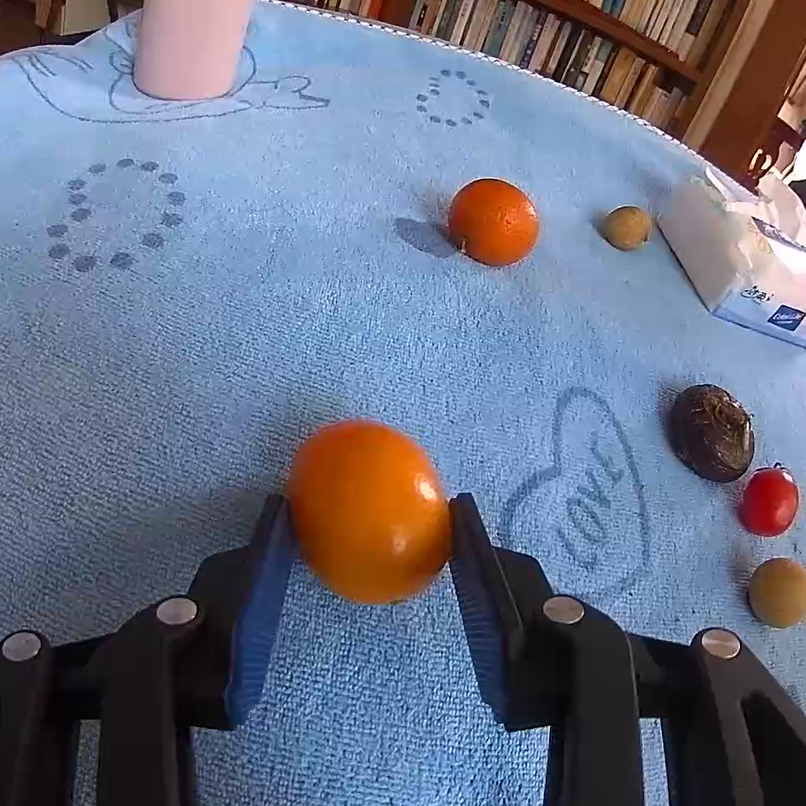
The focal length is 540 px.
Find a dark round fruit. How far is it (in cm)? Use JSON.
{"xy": [712, 431], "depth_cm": 17.0}
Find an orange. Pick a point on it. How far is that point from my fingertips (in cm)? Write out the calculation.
Where the fingertips would meet: pixel (368, 512), depth: about 13.1 cm
Orange: pixel (369, 510), depth: about 10.4 cm
Forward = object depth - fingertip depth = 10.4 - 13.1 = -2.7 cm
Right of the fingertips: about 0.0 cm
Down from the fingertips: about -0.7 cm
Straight-line distance = sqrt(forward^2 + right^2 + down^2) = sqrt((-2.7)^2 + 0.0^2 + (-0.7)^2) = 2.8 cm
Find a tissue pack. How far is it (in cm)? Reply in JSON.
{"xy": [756, 271], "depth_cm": 23.6}
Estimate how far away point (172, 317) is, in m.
0.152
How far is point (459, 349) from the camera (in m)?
0.181
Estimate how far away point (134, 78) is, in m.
0.258
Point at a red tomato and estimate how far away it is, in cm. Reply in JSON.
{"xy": [767, 503], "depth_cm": 15.9}
